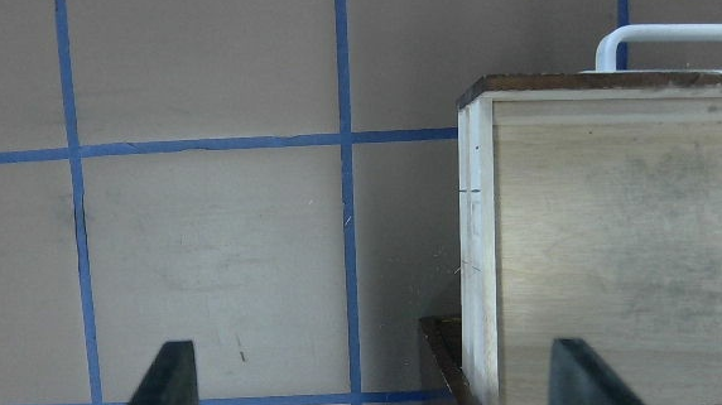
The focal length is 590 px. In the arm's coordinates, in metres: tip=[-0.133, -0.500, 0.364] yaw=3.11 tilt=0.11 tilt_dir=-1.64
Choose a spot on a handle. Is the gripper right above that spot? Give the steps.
Handle: at (639, 33)
Where the gripper would land: (352, 206)
Offset right in the image ~ 0.176 m
Offset up in the image ~ 0.121 m
Image right, in the arm's axes = (cos(yaw), sin(yaw)) = (cos(3.11), sin(3.11)) = (-1.000, 0.032)
Image up, in the arm's axes = (-sin(yaw), cos(yaw)) = (-0.032, -1.000)
Move = offset right * image right + offset up * image up = 0.176 * (-1.000, 0.032) + 0.121 * (-0.032, -1.000) = (-0.180, -0.115) m
Target = tip + move = (-0.133, -0.500) + (-0.180, -0.115) = (-0.313, -0.615) m
Length of the move = sqrt((-0.180)**2 + (-0.115)**2) = 0.214 m
Lined up (within 0.02 m)? 0.214 >= 0.02, so no
